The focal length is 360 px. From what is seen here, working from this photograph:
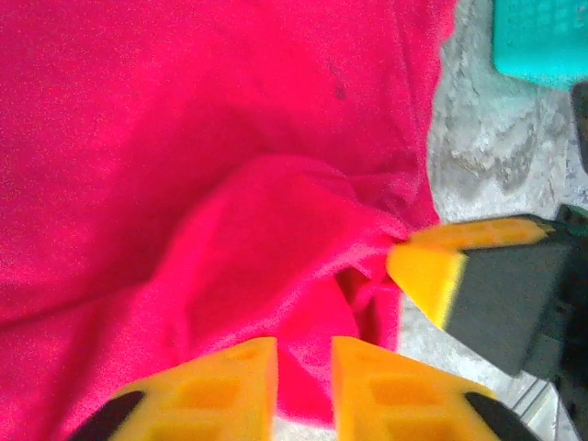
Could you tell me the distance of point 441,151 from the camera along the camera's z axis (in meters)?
0.299

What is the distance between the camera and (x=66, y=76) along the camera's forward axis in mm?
126

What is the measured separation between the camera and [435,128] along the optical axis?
11.39 inches

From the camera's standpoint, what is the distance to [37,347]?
0.412 feet

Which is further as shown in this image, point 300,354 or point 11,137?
point 300,354

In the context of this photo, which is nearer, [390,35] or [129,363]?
[129,363]

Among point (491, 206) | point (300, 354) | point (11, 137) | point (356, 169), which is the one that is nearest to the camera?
point (11, 137)

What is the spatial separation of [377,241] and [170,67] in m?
0.114

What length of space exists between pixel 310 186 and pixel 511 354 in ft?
0.346

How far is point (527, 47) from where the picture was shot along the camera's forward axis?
0.306 metres

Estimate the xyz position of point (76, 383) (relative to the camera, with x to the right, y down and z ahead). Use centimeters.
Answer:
(-8.0, 5.9, 12.9)

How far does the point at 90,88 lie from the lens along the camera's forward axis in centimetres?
13.1

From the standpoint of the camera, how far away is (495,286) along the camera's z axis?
0.457ft

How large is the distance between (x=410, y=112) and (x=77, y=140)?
0.195m

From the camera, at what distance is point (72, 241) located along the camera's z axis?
13.0 centimetres

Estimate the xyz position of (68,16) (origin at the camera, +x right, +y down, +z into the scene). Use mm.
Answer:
(-81, -72, 125)

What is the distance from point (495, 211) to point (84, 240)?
381mm
